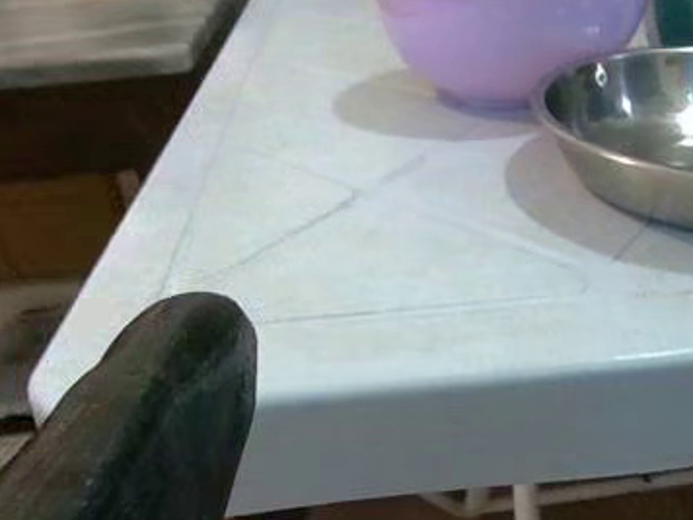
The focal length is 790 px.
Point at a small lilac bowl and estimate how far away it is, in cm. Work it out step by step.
Location: (483, 20)
Edges: (387, 34), (642, 19)
Size in the image = sqrt((642 - 387)^2 + (34 - 19)^2) = 255 px
True size: about 12.0 cm
Depth = focal length * true size / size in the image = 790 * 12.0 / 255 = 37.2 cm
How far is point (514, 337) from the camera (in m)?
0.229
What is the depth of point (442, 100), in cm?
42.0
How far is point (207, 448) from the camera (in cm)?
8.4
